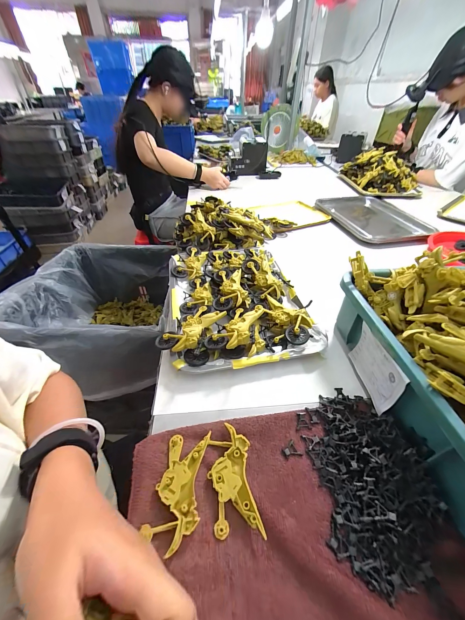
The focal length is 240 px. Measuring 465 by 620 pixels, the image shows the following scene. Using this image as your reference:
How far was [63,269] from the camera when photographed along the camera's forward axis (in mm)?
785

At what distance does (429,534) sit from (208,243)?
60.6cm

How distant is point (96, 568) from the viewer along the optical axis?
0.128 meters

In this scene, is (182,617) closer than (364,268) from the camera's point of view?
Yes

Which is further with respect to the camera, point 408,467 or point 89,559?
point 408,467

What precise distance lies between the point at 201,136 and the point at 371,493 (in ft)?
9.291

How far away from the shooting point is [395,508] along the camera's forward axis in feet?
0.766

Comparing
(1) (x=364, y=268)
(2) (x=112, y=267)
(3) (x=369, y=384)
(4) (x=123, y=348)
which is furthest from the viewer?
(2) (x=112, y=267)

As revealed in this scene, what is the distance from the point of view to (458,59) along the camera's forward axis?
33.88 inches

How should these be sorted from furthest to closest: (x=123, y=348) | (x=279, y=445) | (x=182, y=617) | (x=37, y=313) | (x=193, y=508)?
(x=37, y=313)
(x=123, y=348)
(x=279, y=445)
(x=193, y=508)
(x=182, y=617)

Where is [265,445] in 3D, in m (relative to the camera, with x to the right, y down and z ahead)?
(0.041, 0.167, 0.290)

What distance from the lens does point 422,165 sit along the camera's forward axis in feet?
3.809

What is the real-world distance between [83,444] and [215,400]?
16.4cm

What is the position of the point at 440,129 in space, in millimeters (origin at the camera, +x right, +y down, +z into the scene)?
(965, -838, 1093)

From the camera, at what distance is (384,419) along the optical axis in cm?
30.0

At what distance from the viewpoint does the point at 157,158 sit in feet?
3.086

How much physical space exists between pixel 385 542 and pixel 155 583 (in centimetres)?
22.4

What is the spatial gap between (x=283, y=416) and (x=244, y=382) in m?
0.075

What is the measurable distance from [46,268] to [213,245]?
1.838ft

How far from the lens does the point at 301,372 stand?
374mm

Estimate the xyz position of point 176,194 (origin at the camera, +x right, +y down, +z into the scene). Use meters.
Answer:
(-0.333, -0.682, 1.396)

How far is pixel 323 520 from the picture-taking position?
0.241 meters

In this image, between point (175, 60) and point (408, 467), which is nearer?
point (408, 467)
